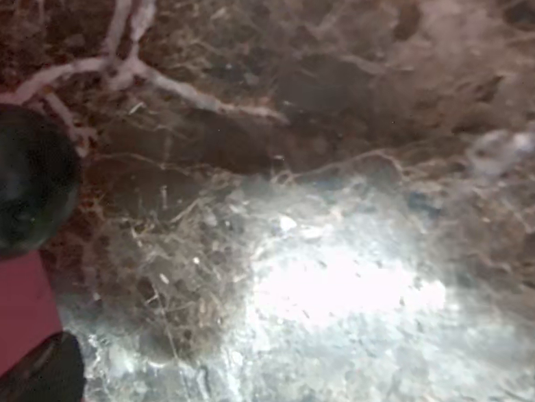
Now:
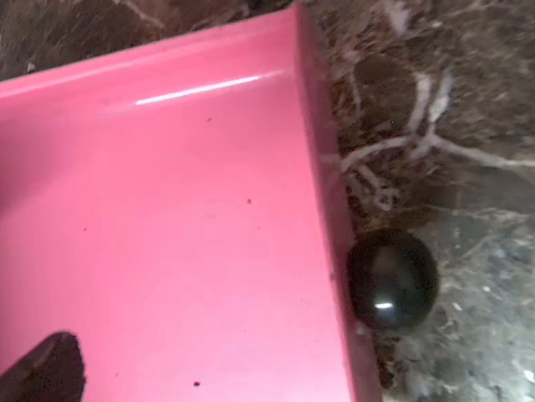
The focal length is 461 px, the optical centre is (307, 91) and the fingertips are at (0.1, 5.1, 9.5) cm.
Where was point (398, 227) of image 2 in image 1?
[93, 175]
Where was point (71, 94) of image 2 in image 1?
out of view
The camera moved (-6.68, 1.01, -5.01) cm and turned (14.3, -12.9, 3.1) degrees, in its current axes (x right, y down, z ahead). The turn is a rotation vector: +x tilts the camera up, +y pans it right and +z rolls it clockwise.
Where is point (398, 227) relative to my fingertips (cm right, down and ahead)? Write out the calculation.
In image 1: (93, 175)
Lens distortion: small
Without the rotation = (93, 175) rotated by (-14.3, 12.9, -3.1) degrees = (205, 300)
Shift in x = 205 − 398 = -193 px
Pixels from centre = 205 − 307 = -102 px
Depth = (focal length × move right − pixels from centre × move ahead) / shift = (461 × (-6.68) − (-102) × (-5.01)) / (-193) = (-3079.48 − 511.02) / (-193) = -3590.5 / (-193) = 18.6 cm
Right of the camera ≈ 3.7 cm
Down from the camera ≈ 5.1 cm
From the fingertips = (right, down, depth) − fingertips = (3.7, 5.1, 18.6) − (0.1, 5.1, 9.5) = (3.6, 0.0, 9.1) cm
Between the fingers? no
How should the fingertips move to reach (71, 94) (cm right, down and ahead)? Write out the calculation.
In image 1: out of view, so can't triangulate
Estimated depth ≈ 17.9 cm
Right of the camera = (x − centre x) × depth / focal length = (71 − 307) × 17.9 / 461 = -9.2 cm
Down from the camera = (y − centre y) × depth / focal length = (94 − 91) × 17.9 / 461 = 0.1 cm
From the fingertips = (right, down, depth) − fingertips = (-9.2, 0.1, 17.9) − (0.1, 5.1, 9.5) = (-9.3, -5.0, 8.4) cm
Between the fingers? no
